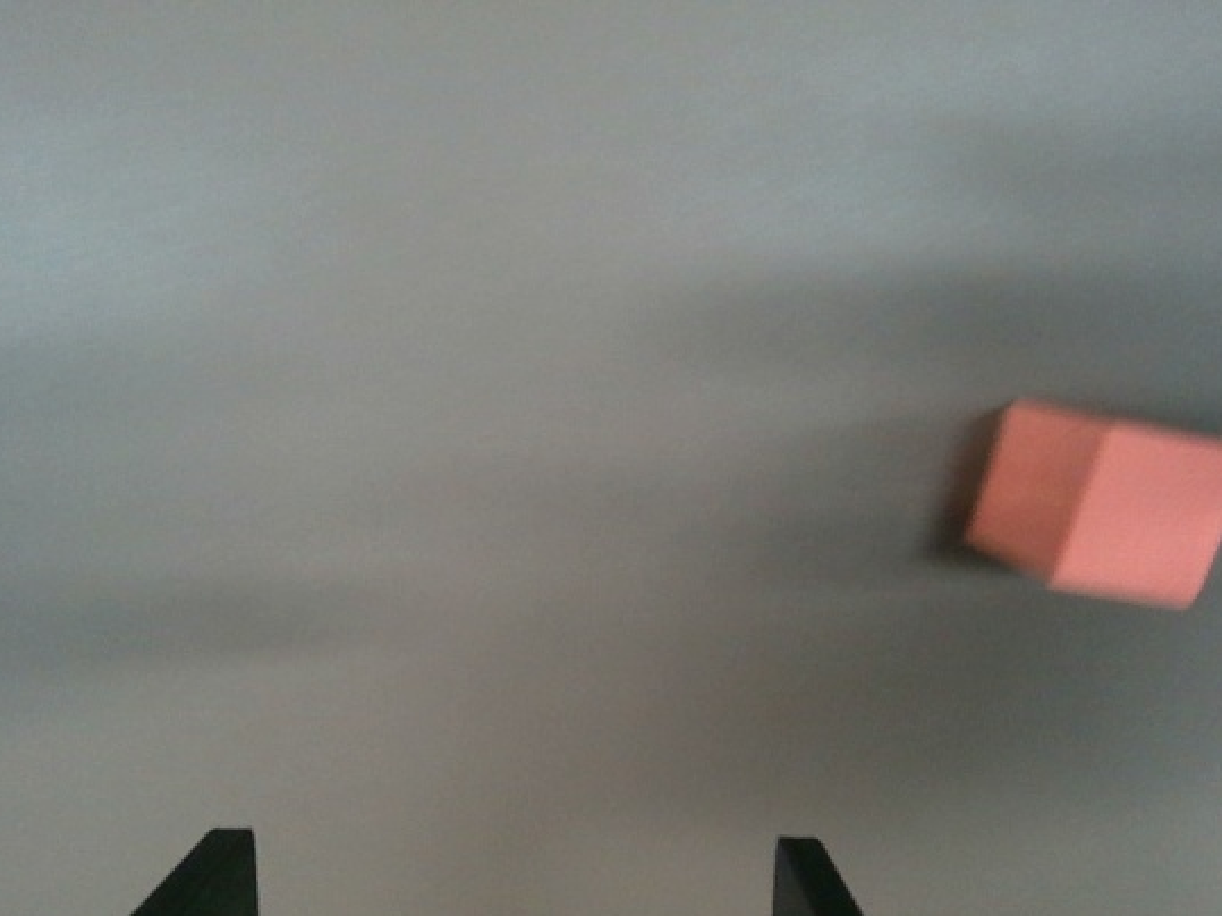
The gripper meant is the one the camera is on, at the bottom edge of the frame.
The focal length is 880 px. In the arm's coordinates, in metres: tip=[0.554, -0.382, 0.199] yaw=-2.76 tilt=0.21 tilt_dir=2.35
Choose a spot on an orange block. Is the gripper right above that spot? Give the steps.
Orange block: pixel (1112, 509)
Going straight down, the gripper lands at: (505, 569)
Offset right in the picture ≈ 0.211 m
Offset up in the picture ≈ 0.033 m
Picture right, in the arm's axes = (cos(yaw), sin(yaw)) = (cos(-2.76), sin(-2.76)) = (-0.928, -0.372)
Picture up, in the arm's axes = (-sin(yaw), cos(yaw)) = (0.372, -0.928)
Move = offset right × picture right + offset up × picture up = 0.211 × (-0.928, -0.372) + 0.033 × (0.372, -0.928) = (-0.184, -0.109) m
Target = tip + move = (0.554, -0.382) + (-0.184, -0.109) = (0.370, -0.491) m
Length of the move = √((-0.184)² + (-0.109)²) = 0.214 m
Lined up (within 0.02 m)? 0.214 ≥ 0.02, so no
